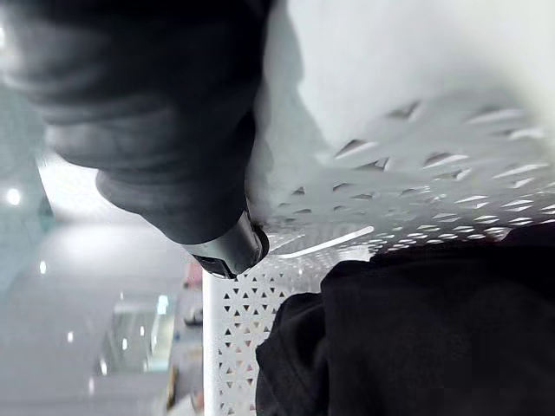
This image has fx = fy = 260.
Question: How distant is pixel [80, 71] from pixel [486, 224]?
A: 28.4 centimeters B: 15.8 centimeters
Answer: B

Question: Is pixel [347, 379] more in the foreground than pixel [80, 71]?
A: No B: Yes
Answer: A

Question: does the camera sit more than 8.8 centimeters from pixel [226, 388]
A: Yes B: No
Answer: A

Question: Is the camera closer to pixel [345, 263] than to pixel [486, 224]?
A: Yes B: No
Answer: B

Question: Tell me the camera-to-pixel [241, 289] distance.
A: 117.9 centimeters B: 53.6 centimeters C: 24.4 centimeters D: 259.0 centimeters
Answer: C

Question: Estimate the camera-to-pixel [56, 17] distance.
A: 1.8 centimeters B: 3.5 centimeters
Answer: B

